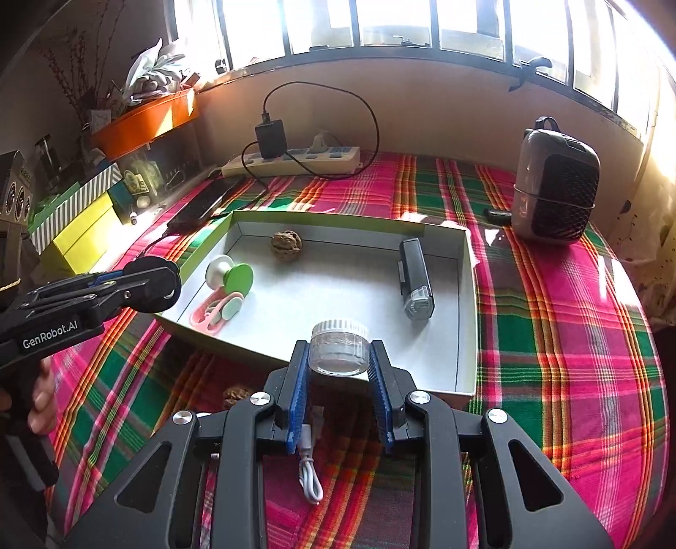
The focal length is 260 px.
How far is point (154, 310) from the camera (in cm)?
14.6
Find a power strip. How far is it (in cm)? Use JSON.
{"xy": [339, 158], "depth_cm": 37.7}
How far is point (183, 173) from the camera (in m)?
0.48
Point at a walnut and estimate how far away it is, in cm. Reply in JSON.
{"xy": [285, 245], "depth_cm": 23.2}
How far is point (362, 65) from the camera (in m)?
0.34
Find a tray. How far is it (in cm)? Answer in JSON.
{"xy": [346, 271], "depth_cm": 23.2}
